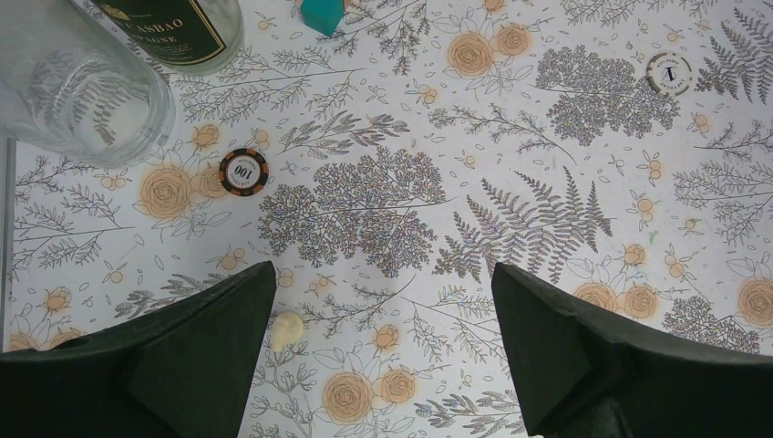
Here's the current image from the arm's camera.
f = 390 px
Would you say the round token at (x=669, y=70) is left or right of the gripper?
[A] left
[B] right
B
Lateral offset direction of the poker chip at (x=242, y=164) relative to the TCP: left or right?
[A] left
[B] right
A
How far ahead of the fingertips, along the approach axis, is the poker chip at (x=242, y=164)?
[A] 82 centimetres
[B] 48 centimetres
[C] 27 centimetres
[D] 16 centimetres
D
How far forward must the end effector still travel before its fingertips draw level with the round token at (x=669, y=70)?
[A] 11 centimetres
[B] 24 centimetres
B
